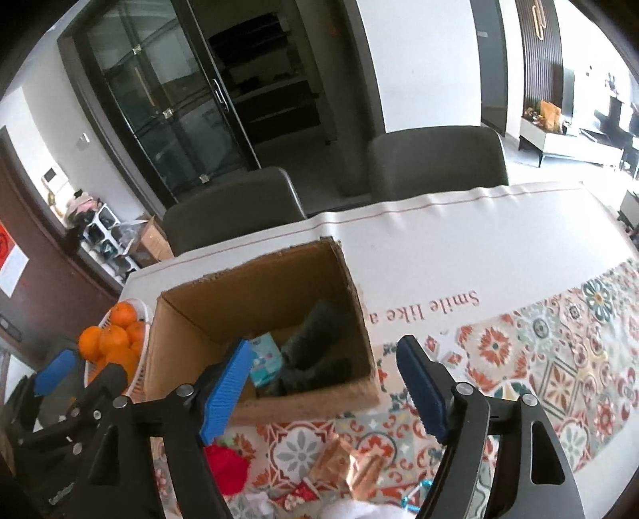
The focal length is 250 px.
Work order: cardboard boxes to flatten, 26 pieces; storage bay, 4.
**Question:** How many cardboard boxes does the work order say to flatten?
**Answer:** The work order says to flatten 26 pieces.

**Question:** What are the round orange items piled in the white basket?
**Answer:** Oranges or similar citrus fruit

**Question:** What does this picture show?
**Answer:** A robot's or hand-held gripper's view of a dining table with a patterned cloth, an open cardboard box, a basket of orange fruit and some scattered wrappers, with chairs and a room behind.

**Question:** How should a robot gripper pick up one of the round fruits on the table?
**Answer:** Close the jaws gently around its middle and lift slowly so that it isn't squashed.

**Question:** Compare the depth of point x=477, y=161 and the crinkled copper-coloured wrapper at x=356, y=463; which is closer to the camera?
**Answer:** Should be the crinkled copper-coloured wrapper at x=356, y=463.

